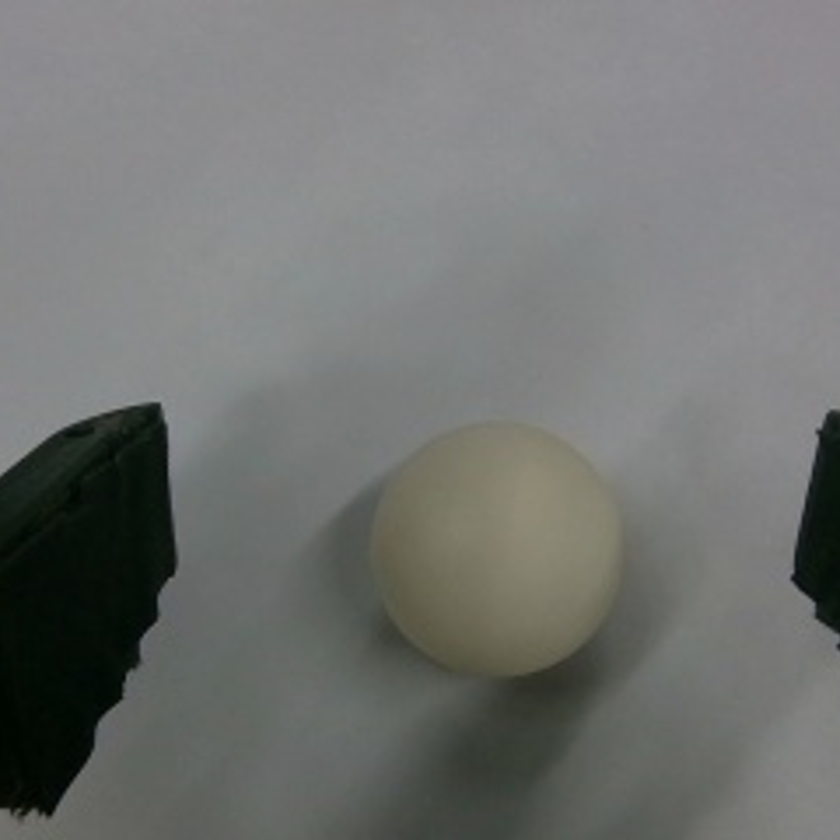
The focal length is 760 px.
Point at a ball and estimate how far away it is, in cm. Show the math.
Pixel: (495, 533)
Edges: (372, 549), (621, 549)
Span in pixels = 621 - 372 = 249 px
Actual span ≈ 3.8 cm
Depth = focal length × actual span / span in pixels = 760 × 3.8 / 249 = 11.6 cm
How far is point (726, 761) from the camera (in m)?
0.127
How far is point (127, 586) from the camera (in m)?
0.087
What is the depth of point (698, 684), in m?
0.132
